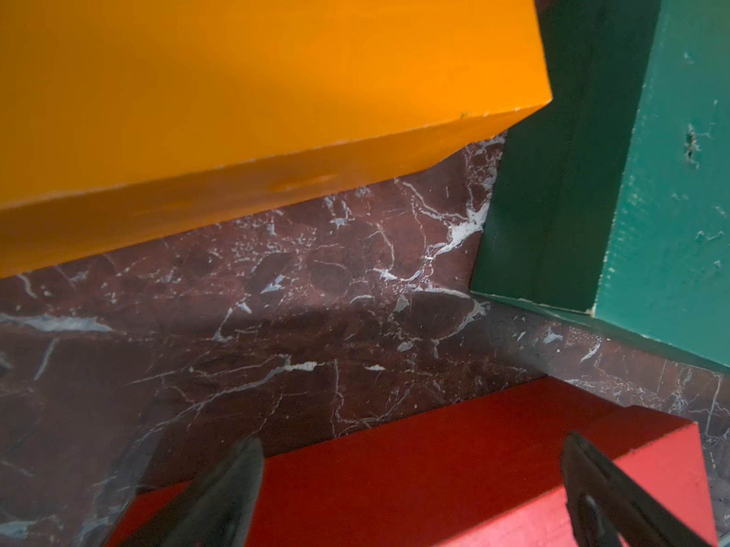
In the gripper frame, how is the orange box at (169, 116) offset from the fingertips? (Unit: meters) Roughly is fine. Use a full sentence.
Using the gripper's own axes, the move from the fingertips to the orange box at (169, 116) is 0.07 meters left, 0.09 meters up and 0.03 meters forward.
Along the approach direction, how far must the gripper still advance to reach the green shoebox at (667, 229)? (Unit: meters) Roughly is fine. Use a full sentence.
In the gripper's forward direction, the gap from the tips to the green shoebox at (667, 229) measures 0.11 meters.
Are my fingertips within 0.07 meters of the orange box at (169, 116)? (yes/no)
no
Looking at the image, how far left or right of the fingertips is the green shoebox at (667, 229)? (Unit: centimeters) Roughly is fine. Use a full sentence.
The side-to-side move that centers the gripper on the green shoebox at (667, 229) is 15 centimeters right.
